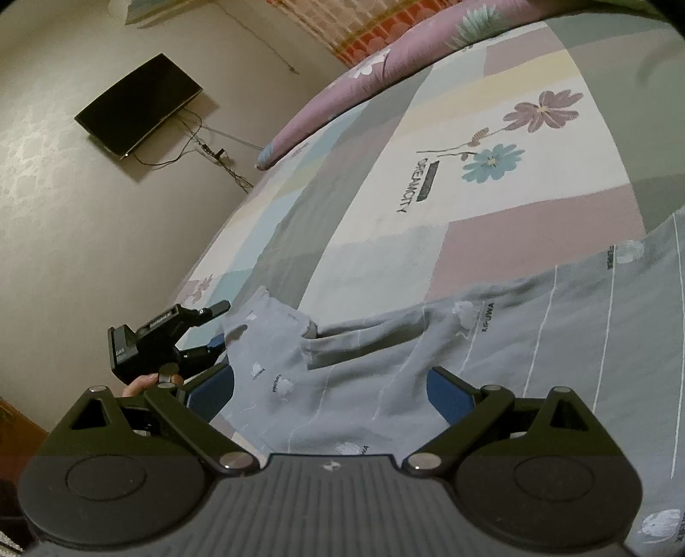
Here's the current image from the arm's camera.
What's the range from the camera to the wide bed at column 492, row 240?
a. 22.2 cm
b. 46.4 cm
a
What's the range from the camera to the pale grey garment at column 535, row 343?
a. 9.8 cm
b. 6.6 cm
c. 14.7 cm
c
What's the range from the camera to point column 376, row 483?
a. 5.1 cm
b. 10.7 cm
a
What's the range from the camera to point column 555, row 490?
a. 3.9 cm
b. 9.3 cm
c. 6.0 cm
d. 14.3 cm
a
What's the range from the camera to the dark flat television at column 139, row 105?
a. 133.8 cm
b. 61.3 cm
a
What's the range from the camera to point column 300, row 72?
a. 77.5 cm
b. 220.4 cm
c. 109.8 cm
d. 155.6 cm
b
